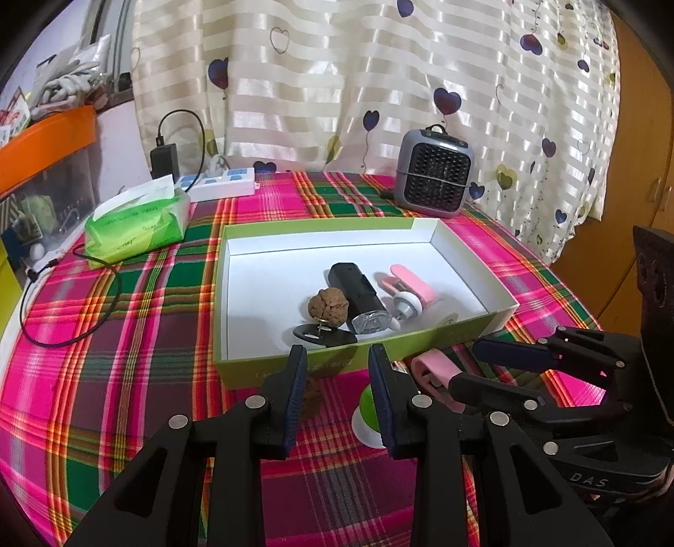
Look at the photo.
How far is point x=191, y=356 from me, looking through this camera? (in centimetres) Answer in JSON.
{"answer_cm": 15.9}

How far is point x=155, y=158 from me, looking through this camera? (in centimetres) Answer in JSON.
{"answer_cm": 29.3}

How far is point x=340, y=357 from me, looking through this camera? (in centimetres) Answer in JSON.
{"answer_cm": 14.9}

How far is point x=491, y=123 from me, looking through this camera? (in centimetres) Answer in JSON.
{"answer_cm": 42.6}

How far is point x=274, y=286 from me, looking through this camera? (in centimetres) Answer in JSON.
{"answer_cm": 22.1}

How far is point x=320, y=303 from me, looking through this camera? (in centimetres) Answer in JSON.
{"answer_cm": 17.6}

